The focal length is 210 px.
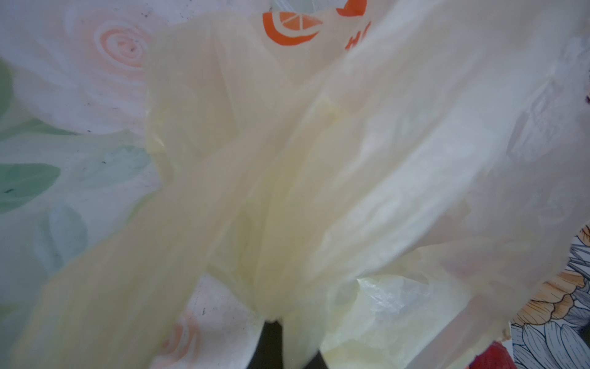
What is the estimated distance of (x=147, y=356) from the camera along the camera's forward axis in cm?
12.0

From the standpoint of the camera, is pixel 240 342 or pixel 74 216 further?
pixel 240 342

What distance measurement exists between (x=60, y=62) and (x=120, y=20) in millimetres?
47

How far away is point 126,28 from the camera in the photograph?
0.143m

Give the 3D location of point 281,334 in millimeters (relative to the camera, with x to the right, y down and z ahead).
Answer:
(-2, 46, 66)

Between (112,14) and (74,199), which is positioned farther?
(112,14)

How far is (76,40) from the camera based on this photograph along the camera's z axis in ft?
0.415

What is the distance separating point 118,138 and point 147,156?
0.060 feet

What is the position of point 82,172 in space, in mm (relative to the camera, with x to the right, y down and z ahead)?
(-118, -3, 119)

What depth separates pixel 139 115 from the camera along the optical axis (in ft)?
0.456

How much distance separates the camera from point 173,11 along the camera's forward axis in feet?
0.536

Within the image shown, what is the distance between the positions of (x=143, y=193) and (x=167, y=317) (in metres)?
0.074

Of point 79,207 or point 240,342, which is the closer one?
point 79,207

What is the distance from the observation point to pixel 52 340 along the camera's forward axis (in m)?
0.101

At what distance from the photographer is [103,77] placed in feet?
0.431

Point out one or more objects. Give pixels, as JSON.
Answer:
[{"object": "cut-off orange stroke", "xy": [367, 29]}]

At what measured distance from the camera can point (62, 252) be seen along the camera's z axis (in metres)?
0.109

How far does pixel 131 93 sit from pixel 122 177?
0.054 metres
